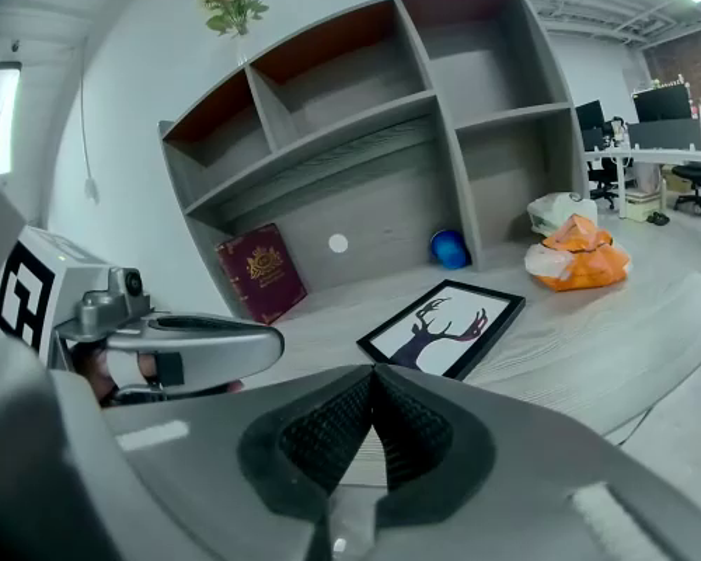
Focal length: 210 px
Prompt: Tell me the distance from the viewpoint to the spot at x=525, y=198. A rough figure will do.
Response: ~0.38 m

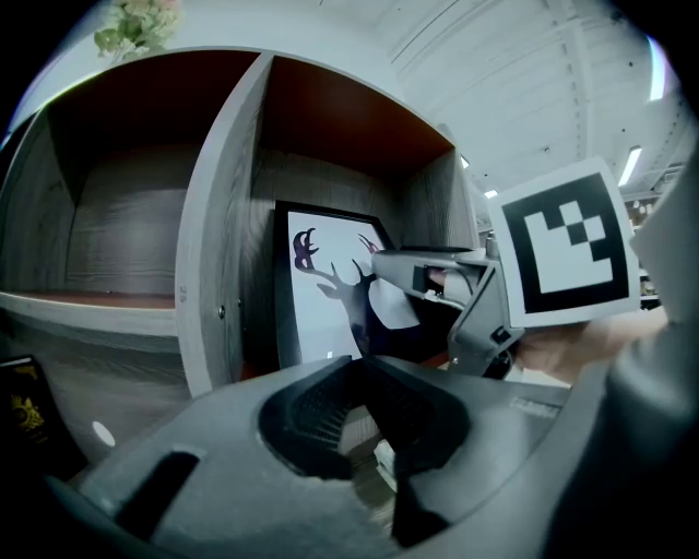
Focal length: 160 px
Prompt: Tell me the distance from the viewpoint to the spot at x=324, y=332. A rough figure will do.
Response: ~0.14 m

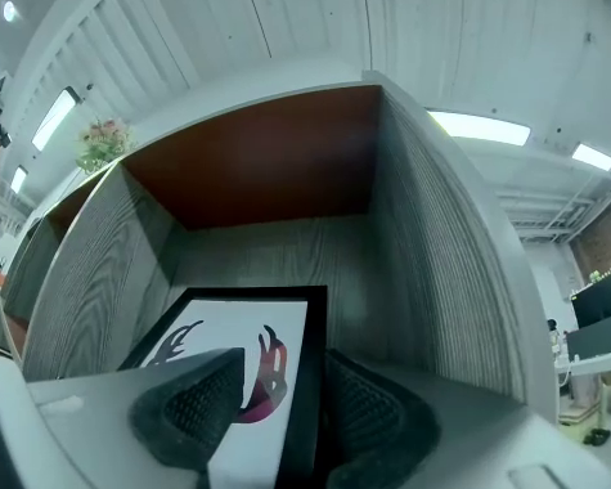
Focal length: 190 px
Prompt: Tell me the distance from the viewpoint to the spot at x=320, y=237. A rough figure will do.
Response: ~0.21 m

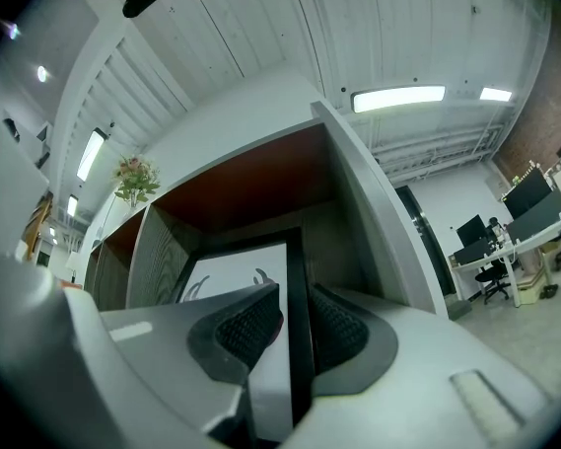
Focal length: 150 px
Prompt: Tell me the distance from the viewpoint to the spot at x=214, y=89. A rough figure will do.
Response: ~1.06 m

